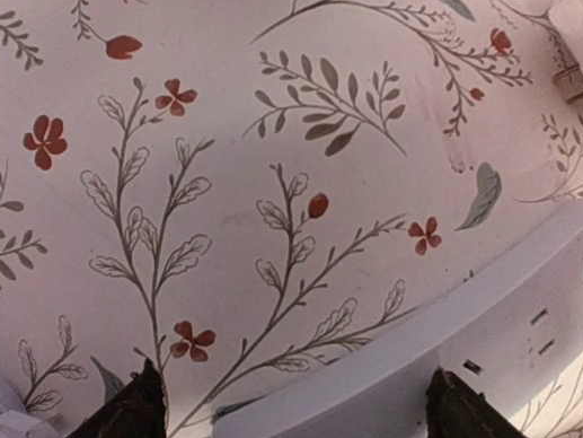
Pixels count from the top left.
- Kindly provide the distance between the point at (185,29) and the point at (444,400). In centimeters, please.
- 13.2 centimetres or so.
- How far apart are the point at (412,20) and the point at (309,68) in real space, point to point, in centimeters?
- About 4.6 centimetres apart.
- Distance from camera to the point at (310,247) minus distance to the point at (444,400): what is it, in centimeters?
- The point at (310,247) sits 3.5 centimetres further back.
